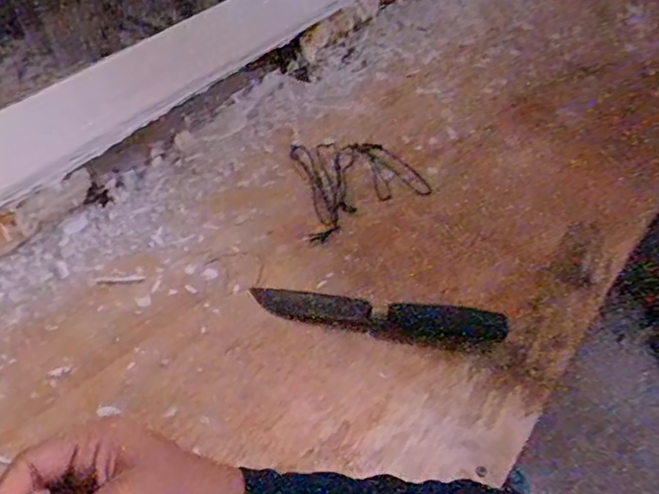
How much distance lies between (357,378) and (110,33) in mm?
1947

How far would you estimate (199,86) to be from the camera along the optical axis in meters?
0.684

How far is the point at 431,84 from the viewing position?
0.836 metres

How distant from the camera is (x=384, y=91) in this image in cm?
86.6

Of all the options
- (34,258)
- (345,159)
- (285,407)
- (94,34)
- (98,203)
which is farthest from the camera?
(94,34)

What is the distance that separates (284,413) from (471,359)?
157 millimetres

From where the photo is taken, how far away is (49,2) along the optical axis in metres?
2.005

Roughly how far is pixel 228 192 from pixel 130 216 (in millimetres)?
104

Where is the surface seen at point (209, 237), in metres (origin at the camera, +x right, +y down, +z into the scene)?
(-0.117, -0.009, 0.603)

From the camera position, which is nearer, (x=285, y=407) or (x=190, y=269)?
(x=285, y=407)

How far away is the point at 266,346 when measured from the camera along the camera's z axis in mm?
524

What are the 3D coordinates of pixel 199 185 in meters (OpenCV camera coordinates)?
(-0.138, -0.065, 0.654)

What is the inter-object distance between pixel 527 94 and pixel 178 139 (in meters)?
0.476

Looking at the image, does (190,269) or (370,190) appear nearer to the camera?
(190,269)

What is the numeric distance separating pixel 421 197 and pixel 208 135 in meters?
0.255

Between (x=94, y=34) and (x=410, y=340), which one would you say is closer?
(x=410, y=340)

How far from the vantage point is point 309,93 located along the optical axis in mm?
796

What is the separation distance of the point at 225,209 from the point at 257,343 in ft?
0.560

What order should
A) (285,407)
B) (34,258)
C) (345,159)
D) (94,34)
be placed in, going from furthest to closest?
(94,34)
(345,159)
(34,258)
(285,407)

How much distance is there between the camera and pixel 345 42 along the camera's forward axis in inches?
34.24

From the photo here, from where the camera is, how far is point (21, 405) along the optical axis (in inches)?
18.06

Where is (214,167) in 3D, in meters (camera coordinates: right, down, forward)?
(-0.127, -0.087, 0.678)

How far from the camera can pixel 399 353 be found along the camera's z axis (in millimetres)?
516
